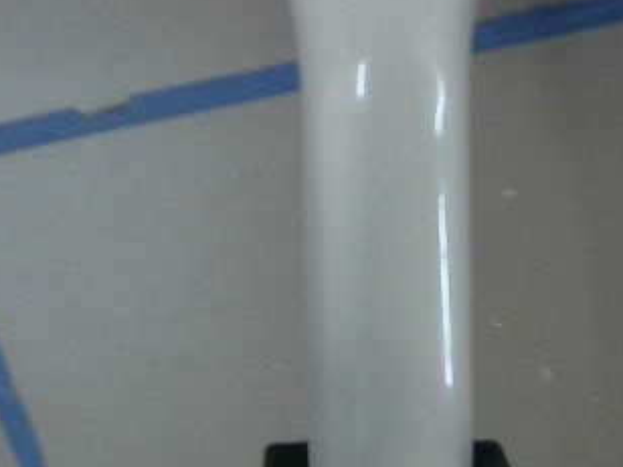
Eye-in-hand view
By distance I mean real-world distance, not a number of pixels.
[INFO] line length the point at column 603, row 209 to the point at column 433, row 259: 19.5 centimetres
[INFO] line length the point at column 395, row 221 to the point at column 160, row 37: 16.3 centimetres
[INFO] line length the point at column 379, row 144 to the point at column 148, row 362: 21.6 centimetres
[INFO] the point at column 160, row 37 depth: 27.0 centimetres
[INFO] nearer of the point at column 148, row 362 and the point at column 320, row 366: the point at column 320, row 366
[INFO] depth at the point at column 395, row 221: 12.8 centimetres
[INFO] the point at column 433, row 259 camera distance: 12.9 centimetres
